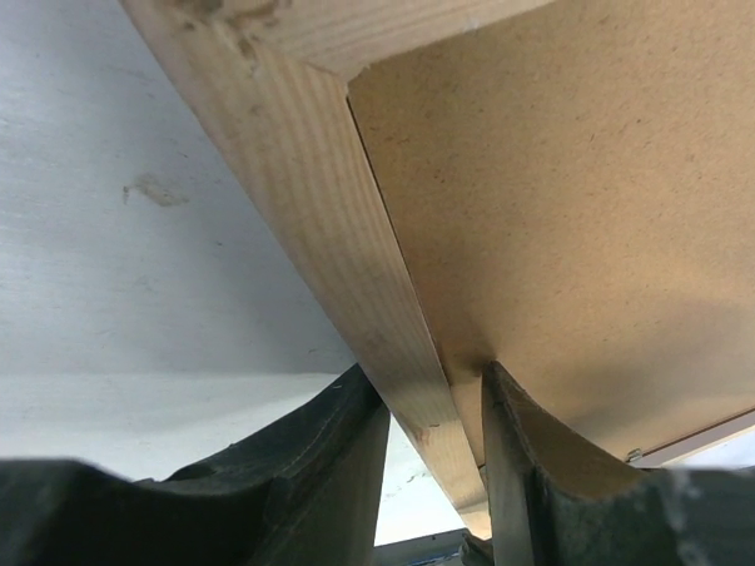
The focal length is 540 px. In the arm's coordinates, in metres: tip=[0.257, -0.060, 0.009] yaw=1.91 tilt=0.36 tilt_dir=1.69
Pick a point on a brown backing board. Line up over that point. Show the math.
Brown backing board: at (679, 174)
Going straight down, the gripper lands at: (430, 368)
Error right in the image ≈ 0.060 m
Error up in the image ≈ 0.050 m
Image right, in the arm's axes = (cos(yaw), sin(yaw)) = (cos(1.91), sin(1.91)) = (-0.333, 0.943)
Image up, in the arm's axes = (-sin(yaw), cos(yaw)) = (-0.943, -0.333)
Move = error right · image right + error up · image up = 0.060 · (-0.333, 0.943) + 0.050 · (-0.943, -0.333) = (-0.067, 0.040) m
Goal = tip + move = (0.257, -0.060) + (-0.067, 0.040) = (0.190, -0.020) m
Distance to move = √((-0.067)² + 0.040²) = 0.078 m
Lined up before the move (within 0.02 m)? 0.078 ≥ 0.02, so no
